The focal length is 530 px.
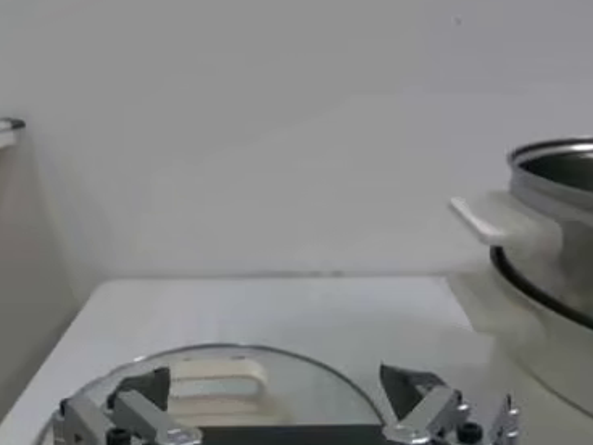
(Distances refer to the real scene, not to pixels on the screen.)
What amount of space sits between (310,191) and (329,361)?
10.08 inches

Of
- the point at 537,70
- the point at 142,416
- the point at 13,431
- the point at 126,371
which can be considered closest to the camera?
the point at 142,416

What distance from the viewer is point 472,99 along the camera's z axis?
690 millimetres

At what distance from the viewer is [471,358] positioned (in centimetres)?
54.8

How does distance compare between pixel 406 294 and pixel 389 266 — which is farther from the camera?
pixel 389 266

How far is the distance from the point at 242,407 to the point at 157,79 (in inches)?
17.24

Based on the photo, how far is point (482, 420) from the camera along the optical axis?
0.177 m

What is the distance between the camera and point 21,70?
0.654 meters

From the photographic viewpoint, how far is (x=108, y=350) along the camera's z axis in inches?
21.45

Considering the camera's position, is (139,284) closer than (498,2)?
No

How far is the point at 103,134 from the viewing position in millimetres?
682

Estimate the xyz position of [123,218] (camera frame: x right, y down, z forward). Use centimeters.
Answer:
(-24.0, -0.5, 71.4)

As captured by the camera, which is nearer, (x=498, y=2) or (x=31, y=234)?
(x=498, y=2)

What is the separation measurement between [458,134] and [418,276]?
0.195 metres

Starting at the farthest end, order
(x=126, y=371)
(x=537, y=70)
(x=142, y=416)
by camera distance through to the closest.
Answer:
(x=537, y=70)
(x=126, y=371)
(x=142, y=416)

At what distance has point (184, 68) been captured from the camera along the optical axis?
2.179ft

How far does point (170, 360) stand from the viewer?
527 millimetres

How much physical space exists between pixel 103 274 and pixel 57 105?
0.238 meters

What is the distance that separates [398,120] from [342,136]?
7.3 cm

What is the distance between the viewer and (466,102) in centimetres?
69.1

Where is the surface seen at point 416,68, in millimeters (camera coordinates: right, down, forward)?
(145, -188, 676)

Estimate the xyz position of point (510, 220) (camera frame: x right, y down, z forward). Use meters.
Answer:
(0.129, -0.001, 0.334)

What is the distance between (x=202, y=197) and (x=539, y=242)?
0.477m
